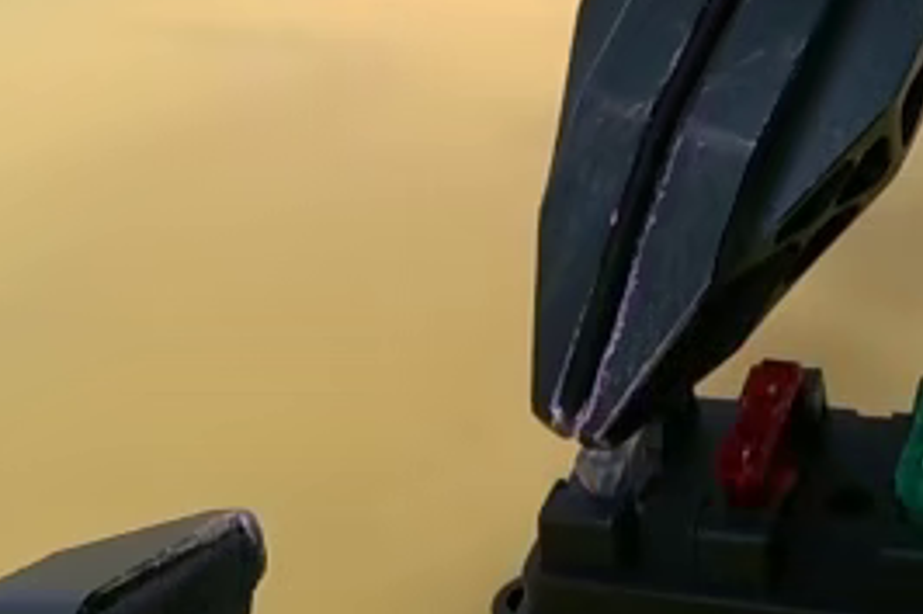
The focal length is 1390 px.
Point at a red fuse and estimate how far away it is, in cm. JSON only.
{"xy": [754, 466], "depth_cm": 13.8}
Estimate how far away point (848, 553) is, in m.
0.136
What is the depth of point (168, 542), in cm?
8.9
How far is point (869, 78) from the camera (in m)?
0.130
